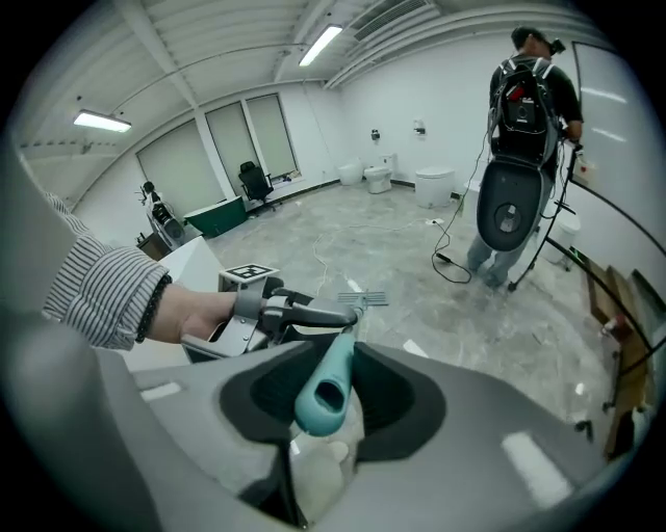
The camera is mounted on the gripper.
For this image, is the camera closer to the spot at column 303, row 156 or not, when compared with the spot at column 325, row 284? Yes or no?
no
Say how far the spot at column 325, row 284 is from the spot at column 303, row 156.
3.62 m
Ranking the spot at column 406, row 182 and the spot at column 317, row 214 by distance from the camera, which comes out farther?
the spot at column 406, row 182
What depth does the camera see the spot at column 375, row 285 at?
1.12 m
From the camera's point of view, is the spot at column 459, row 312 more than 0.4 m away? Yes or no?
yes
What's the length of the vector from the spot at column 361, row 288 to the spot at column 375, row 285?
0.10 m
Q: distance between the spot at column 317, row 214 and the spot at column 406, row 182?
1.99 m
